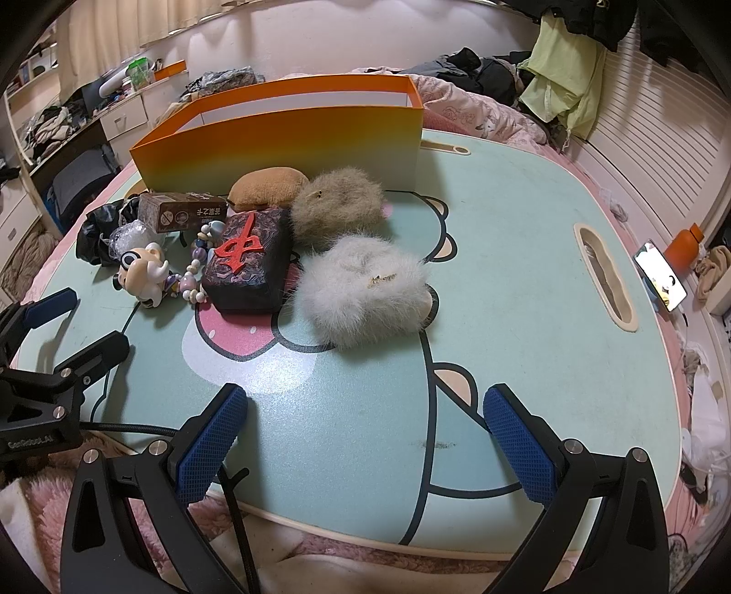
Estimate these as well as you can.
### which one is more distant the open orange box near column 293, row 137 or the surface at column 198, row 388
The open orange box near column 293, row 137 is more distant.

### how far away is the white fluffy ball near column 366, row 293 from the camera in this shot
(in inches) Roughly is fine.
Approximately 4 inches.

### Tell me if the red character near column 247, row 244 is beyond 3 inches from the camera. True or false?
True.

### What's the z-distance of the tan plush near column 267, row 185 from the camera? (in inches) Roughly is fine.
That's 6 inches.

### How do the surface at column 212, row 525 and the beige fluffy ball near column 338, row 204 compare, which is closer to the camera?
Going with the surface at column 212, row 525.

